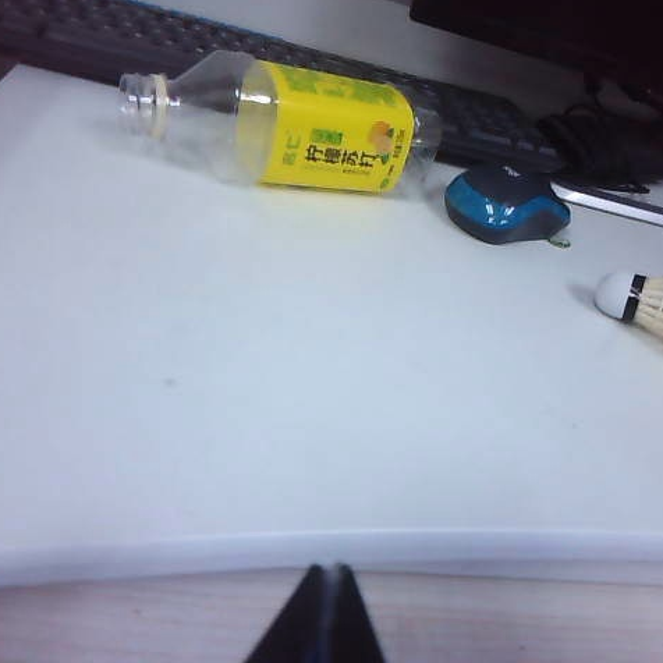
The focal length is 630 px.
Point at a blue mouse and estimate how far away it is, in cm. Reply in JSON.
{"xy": [502, 204], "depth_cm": 38.0}
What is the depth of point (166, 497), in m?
0.19
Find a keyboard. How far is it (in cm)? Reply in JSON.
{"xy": [96, 36], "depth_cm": 39.9}
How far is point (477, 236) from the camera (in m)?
0.39
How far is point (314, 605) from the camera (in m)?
0.09
